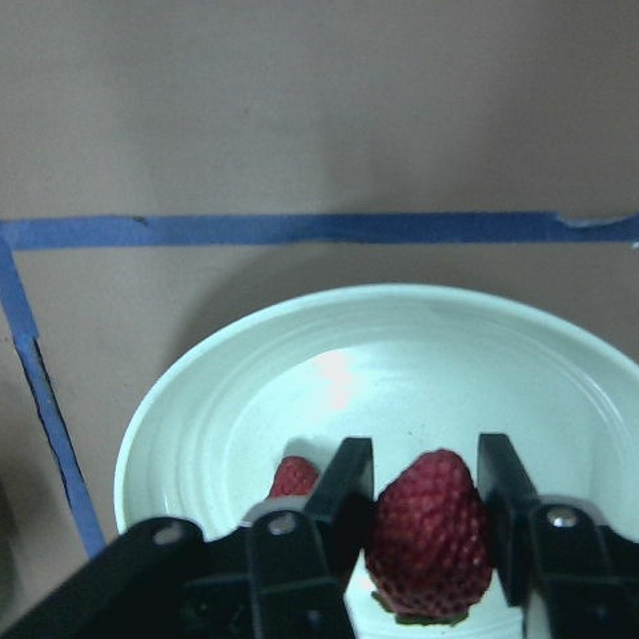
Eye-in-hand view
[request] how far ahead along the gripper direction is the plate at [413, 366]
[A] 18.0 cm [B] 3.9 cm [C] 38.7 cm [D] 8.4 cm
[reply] B
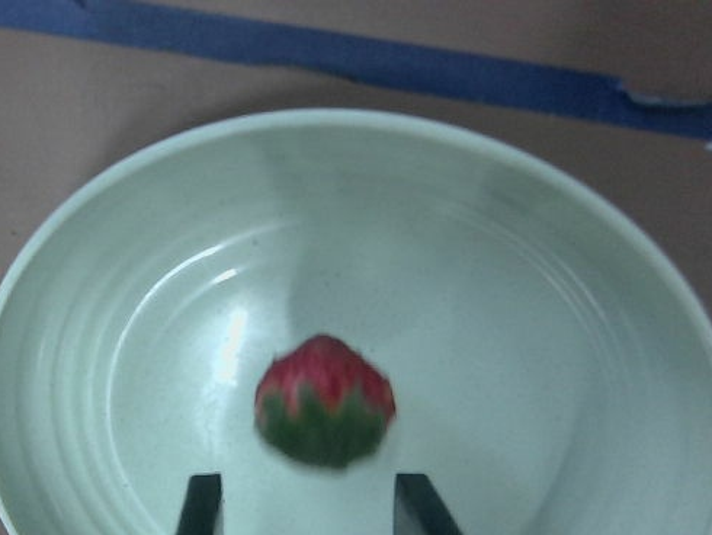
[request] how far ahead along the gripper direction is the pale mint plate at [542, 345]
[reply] 1.9 cm.
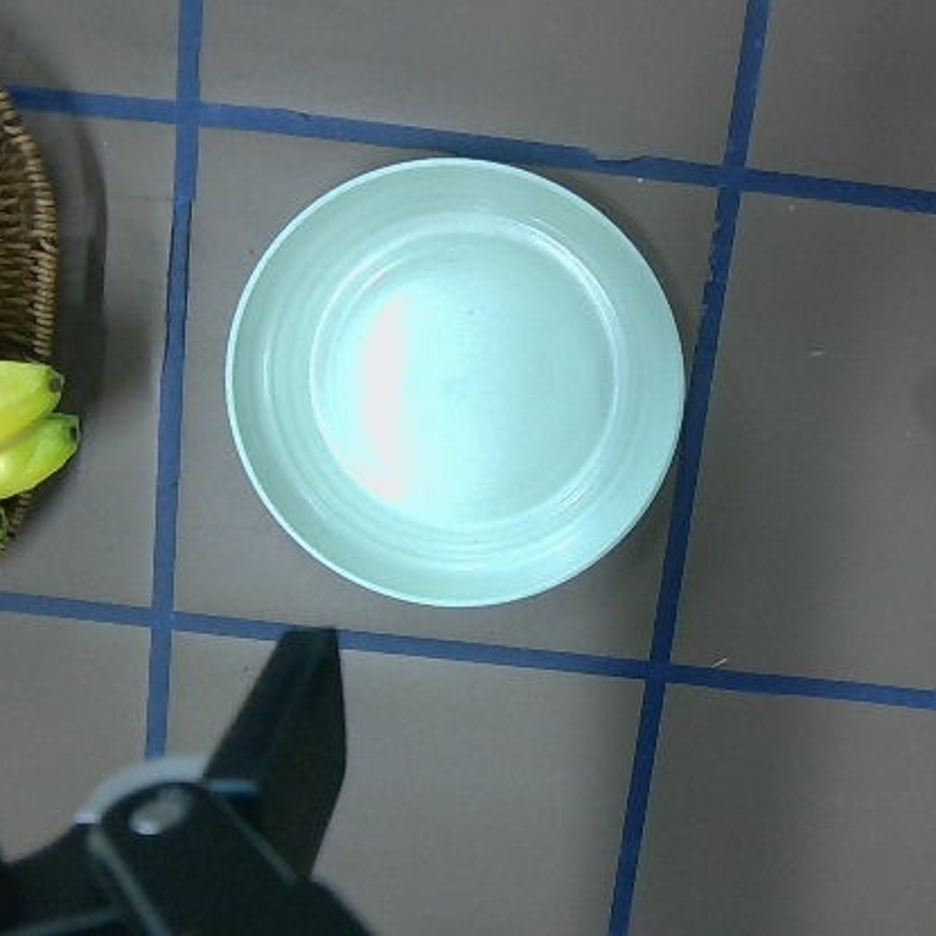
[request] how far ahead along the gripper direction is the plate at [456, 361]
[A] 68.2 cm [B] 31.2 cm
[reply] B
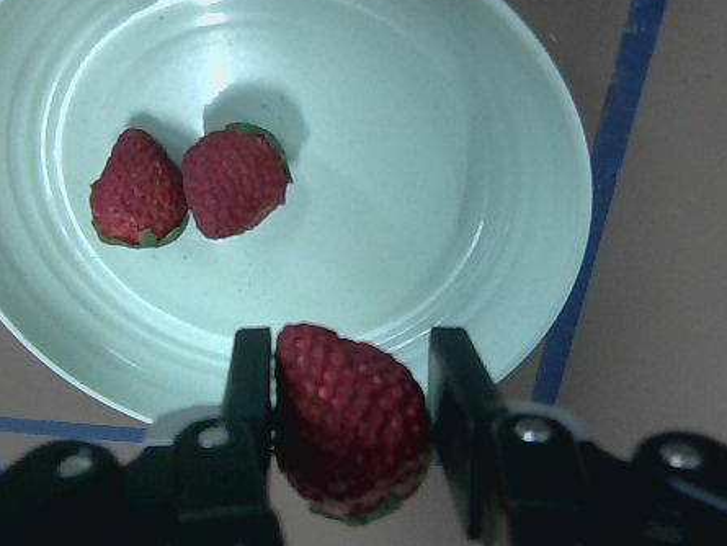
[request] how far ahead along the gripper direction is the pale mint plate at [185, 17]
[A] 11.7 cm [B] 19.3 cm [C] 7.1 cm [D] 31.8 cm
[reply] C
